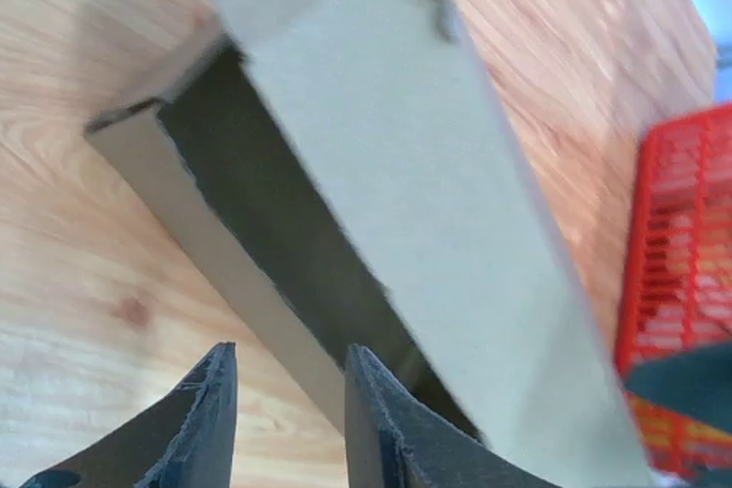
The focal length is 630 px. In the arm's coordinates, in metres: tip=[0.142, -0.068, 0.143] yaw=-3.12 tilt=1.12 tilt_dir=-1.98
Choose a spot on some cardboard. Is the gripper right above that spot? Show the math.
Cardboard: at (313, 145)
Where the gripper would land: (64, 337)
Error right in the picture ~ 0.008 m
Error up in the picture ~ 0.052 m
Picture right, in the arm's axes = (cos(yaw), sin(yaw)) = (cos(-3.12), sin(-3.12)) = (-1.000, -0.022)
Picture up, in the arm's axes = (-sin(yaw), cos(yaw)) = (0.022, -1.000)
Move = error right * picture right + error up * picture up = 0.008 * (-1.000, -0.022) + 0.052 * (0.022, -1.000) = (-0.007, -0.052) m
Goal = tip + move = (0.142, -0.068) + (-0.007, -0.052) = (0.135, -0.120) m
Distance to move = sqrt((-0.007)**2 + (-0.052)**2) = 0.052 m
Lined up (within 0.02 m)? 0.052 >= 0.02, so no
